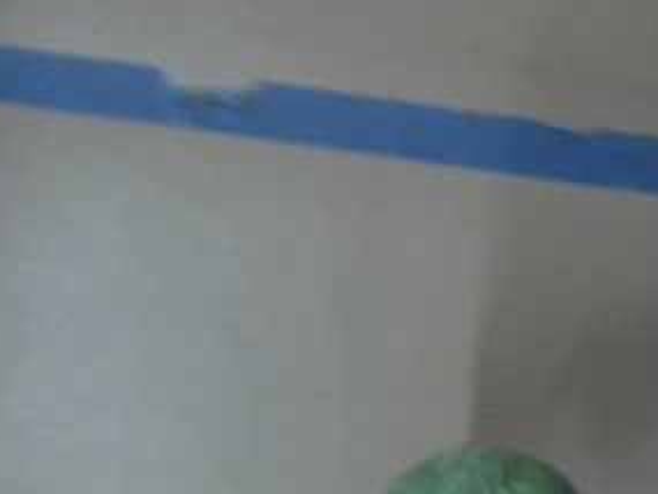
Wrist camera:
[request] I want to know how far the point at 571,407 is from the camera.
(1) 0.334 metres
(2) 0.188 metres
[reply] (2) 0.188 metres
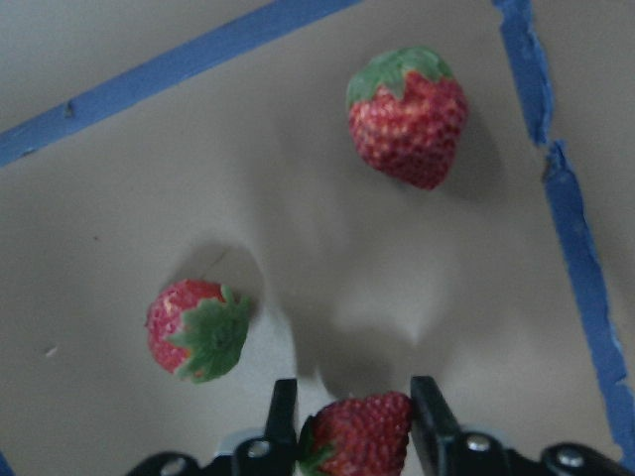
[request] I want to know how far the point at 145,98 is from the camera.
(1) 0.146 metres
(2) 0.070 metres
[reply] (1) 0.146 metres
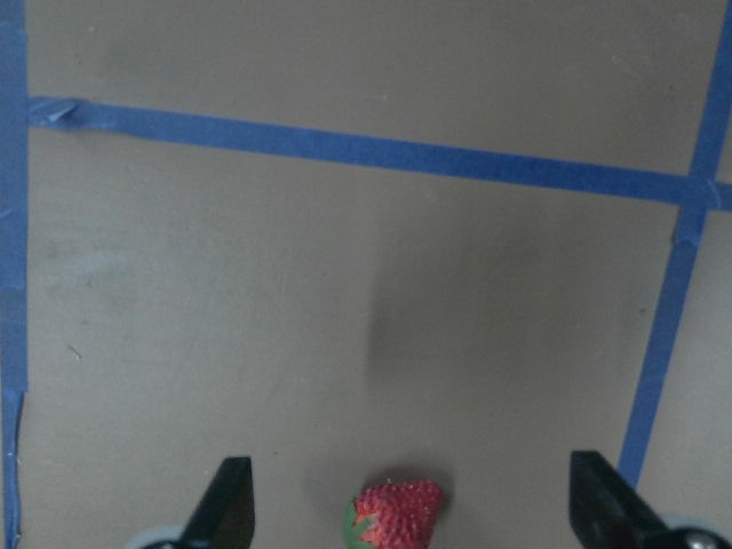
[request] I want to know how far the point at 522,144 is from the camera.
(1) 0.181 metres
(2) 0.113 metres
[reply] (1) 0.181 metres
